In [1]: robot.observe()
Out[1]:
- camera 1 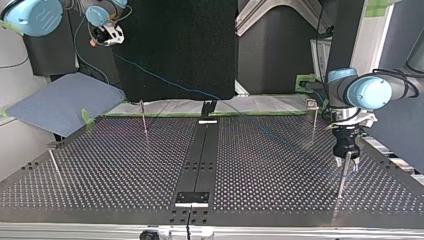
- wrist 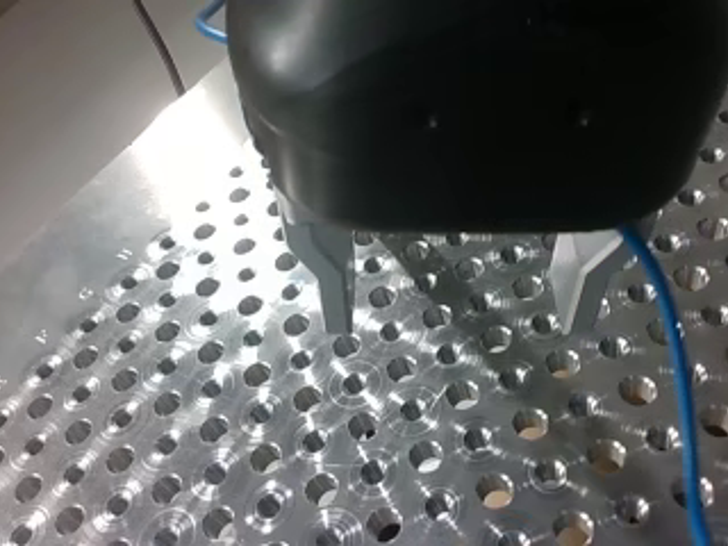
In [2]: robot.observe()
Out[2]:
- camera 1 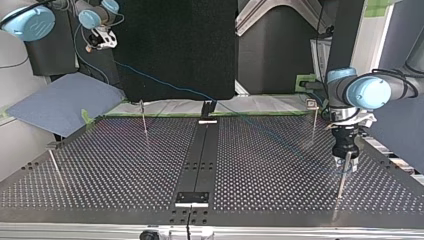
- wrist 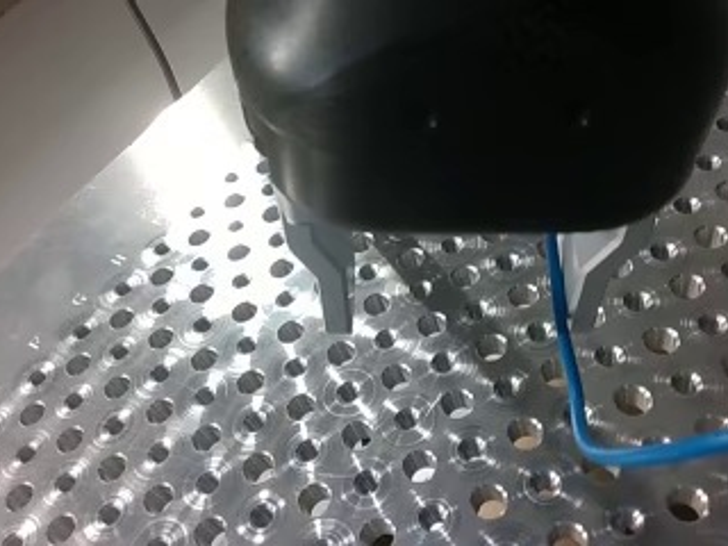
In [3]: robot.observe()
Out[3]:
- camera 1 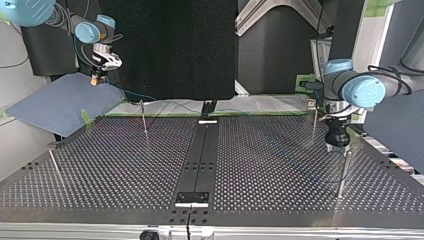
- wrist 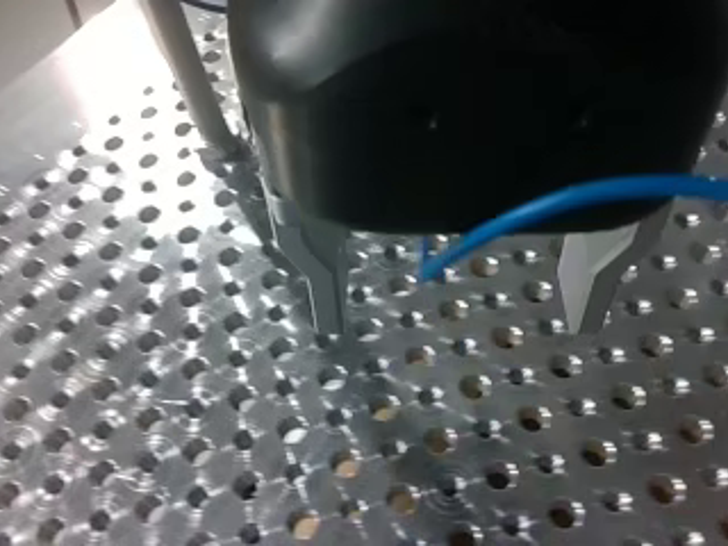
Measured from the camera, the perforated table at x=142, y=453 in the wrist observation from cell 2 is 20 cm away.
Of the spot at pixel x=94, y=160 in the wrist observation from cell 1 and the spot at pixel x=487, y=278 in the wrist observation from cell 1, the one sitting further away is the spot at pixel x=94, y=160 in the wrist observation from cell 1.
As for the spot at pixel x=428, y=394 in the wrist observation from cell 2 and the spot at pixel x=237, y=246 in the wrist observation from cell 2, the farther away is the spot at pixel x=237, y=246 in the wrist observation from cell 2.
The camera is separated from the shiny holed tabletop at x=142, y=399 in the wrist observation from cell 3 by 22 cm.
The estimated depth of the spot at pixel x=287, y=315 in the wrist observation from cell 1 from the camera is 22 cm.
